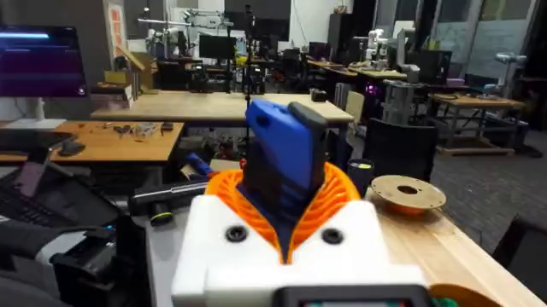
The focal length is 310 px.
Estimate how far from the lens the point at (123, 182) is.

1.42 m.

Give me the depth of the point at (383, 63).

4.93 m.

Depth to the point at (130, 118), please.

2.22 m.

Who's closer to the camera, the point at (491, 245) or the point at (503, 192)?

The point at (491, 245).

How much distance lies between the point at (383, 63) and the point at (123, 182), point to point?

4.50 m.

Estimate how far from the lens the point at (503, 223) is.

2.46 m.

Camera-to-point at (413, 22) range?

5.43 m.

